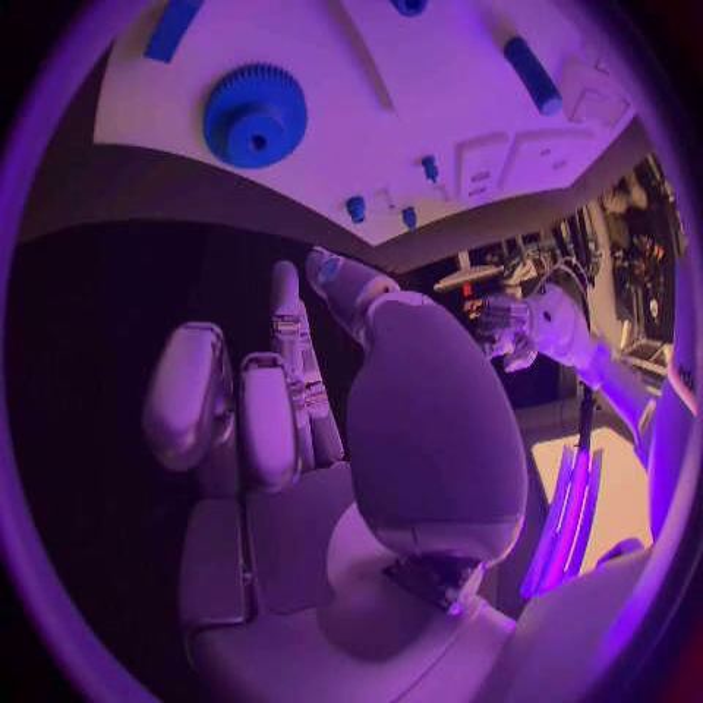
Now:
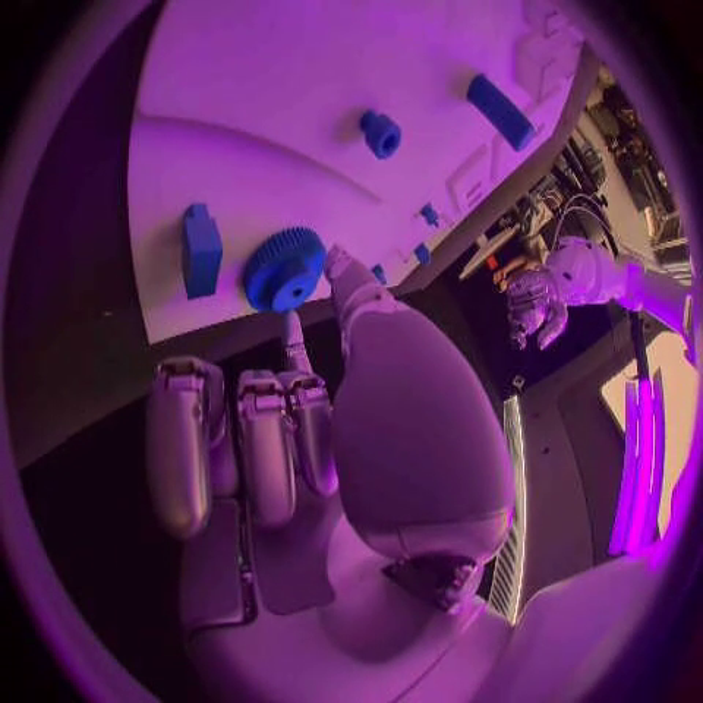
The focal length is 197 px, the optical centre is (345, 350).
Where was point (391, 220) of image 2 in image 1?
[390, 144]
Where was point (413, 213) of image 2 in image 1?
[415, 156]
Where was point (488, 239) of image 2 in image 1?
[470, 264]
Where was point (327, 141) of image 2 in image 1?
out of view
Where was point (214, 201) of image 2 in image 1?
out of view
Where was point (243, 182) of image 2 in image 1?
out of view
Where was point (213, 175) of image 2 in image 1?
out of view
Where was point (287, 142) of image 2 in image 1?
out of view
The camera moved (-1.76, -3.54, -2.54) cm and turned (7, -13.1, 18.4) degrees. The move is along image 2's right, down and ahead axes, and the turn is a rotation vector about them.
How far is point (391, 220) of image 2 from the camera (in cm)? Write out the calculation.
Match in image 1: (390, 144)
Lens distortion: too large to triangulate
Depth by eye: about 16.3 cm
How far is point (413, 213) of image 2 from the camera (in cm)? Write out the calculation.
Match in image 1: (415, 156)
Lens distortion: too large to triangulate
Depth by eye: about 17.2 cm
